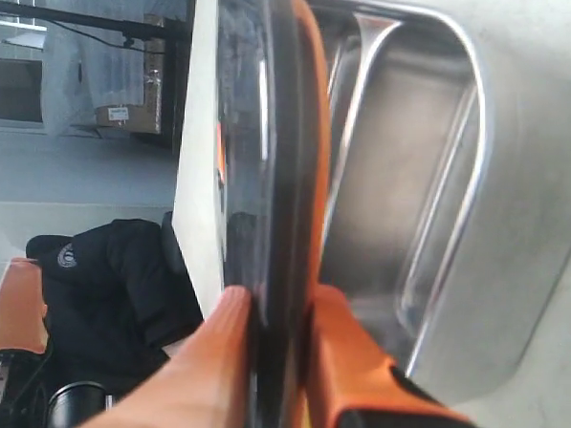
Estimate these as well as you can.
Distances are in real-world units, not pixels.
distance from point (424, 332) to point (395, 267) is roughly 10.0 cm
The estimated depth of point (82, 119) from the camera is 200.1 cm.
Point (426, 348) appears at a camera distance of 13.8 cm.
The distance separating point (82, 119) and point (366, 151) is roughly 204.5 cm.
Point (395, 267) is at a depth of 23.3 cm.
